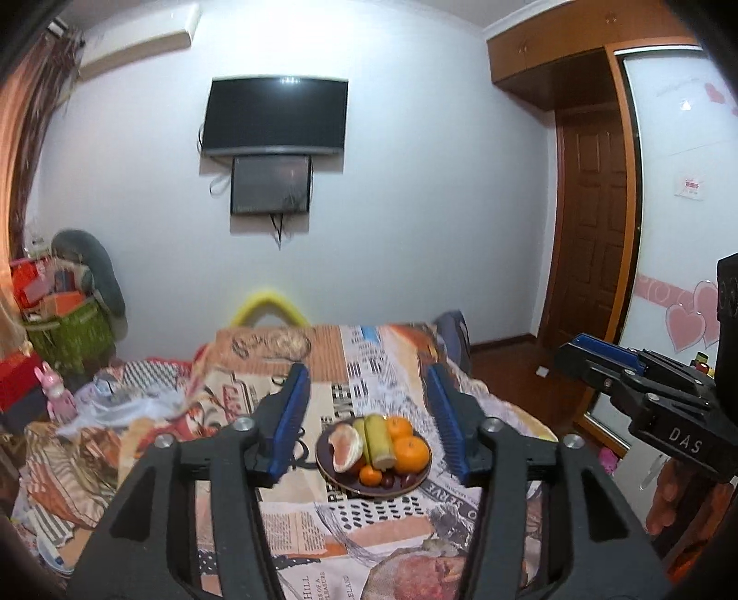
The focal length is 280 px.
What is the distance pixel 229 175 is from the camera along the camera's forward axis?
120.9cm

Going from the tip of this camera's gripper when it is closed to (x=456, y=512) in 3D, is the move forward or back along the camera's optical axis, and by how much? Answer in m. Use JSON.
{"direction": "forward", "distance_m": 0.186}

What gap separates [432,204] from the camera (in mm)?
1603

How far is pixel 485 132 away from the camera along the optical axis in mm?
1577

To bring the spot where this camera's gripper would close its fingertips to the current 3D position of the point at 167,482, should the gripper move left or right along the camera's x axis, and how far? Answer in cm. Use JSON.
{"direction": "left", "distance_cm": 5.1}

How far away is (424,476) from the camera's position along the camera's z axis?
1.233 ft

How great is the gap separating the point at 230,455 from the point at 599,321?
2248 mm

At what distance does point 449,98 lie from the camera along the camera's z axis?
143.3cm

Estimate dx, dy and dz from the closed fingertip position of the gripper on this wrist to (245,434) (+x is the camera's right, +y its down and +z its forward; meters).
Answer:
(-0.036, 0.005, -0.061)

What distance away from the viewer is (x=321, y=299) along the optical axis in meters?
1.551

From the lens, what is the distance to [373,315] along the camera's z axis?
1.680 m

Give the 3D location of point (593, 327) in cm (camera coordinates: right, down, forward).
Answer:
(163.9, 22.1, 159.9)

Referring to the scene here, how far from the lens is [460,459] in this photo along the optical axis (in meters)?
0.066

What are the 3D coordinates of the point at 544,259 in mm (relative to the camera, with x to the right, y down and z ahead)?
(1443, -315, 2015)

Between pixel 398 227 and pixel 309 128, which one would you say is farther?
pixel 398 227

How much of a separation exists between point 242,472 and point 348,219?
4.900 ft

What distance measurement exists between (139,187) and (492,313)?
8.026 feet

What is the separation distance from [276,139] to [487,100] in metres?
1.455

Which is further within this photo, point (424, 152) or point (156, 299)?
point (424, 152)

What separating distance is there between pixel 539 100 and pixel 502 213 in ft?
3.446

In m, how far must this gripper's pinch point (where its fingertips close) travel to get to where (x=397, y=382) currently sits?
0.545

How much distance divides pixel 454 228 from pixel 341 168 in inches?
30.90

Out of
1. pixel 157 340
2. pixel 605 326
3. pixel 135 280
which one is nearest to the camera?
pixel 135 280

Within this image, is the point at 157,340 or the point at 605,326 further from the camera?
the point at 605,326

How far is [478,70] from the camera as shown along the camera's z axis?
55.87 inches

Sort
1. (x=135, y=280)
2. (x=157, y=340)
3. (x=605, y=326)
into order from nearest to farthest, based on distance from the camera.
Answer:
(x=135, y=280) → (x=157, y=340) → (x=605, y=326)

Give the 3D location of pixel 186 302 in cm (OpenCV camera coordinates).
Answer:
(-98.9, 2.6, 129.5)
